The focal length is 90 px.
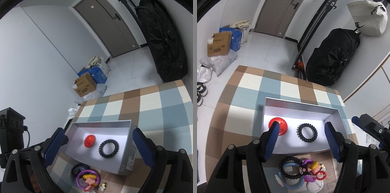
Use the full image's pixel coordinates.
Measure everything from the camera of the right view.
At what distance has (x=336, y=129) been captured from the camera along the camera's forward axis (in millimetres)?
201

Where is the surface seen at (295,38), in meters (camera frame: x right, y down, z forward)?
(0.004, -1.533, 2.051)

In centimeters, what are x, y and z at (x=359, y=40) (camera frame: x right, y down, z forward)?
(37.4, -34.1, 35.7)

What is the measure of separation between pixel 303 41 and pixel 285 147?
2147 mm

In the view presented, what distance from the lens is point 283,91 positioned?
27.5cm

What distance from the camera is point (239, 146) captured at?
6.8 centimetres

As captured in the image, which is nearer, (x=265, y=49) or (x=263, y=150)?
(x=263, y=150)

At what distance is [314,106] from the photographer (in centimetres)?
19.5

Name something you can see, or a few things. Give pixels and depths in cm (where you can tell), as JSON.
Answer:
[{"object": "checked tablecloth", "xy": [250, 95], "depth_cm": 21.9}, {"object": "black bag", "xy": [333, 56], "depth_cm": 43.0}, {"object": "black spiral hair tie", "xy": [307, 132]}, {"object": "red round badge", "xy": [280, 127]}, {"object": "grey open box", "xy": [301, 104], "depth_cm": 18.7}]

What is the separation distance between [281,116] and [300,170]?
0.127 metres

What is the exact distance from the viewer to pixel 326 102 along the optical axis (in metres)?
0.320

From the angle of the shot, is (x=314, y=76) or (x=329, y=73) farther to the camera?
(x=314, y=76)

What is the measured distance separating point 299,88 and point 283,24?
89.59 inches

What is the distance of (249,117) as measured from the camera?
0.182m

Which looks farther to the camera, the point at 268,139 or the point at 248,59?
the point at 248,59

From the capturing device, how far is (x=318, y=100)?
0.309 meters

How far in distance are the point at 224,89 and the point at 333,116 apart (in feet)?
0.992

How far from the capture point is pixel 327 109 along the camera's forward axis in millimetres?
208
